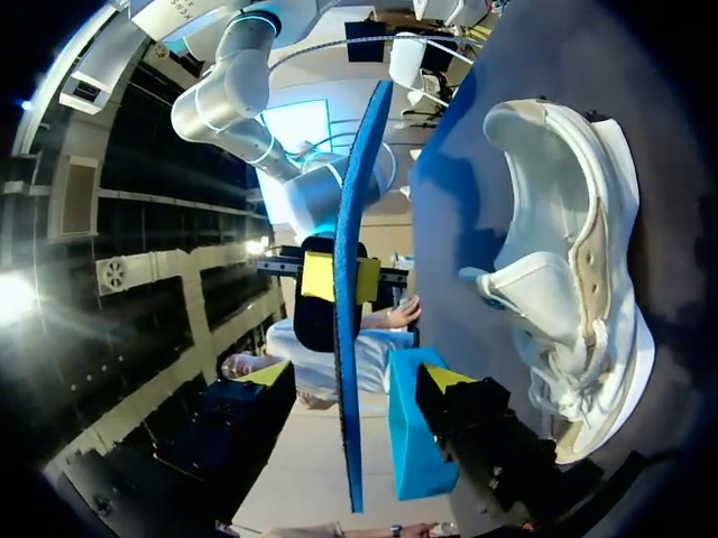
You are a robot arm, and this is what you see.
Which object lies further away from the lens, the blue-edged insole at [346, 280] or the point at [440, 212]?
[1] the blue-edged insole at [346, 280]
[2] the point at [440, 212]
Answer: 2
How far is the point at [337, 418] from where the picture was taken?
[1] 4.591 m
[2] 3.217 m
[3] 2.255 m
Answer: 3
The point at [519, 168] to the blue-edged insole at [346, 280], how far?
[1] 0.162 m
[2] 0.314 m
[3] 0.608 m
Answer: 1
Which one's further back, the point at [201, 350] or the point at [552, 322]?
[1] the point at [201, 350]
[2] the point at [552, 322]
Answer: 1
distance from camera to the point at [521, 318]?
[1] 0.047 m
[2] 0.413 m
[3] 0.097 m
[4] 0.200 m
Answer: 3
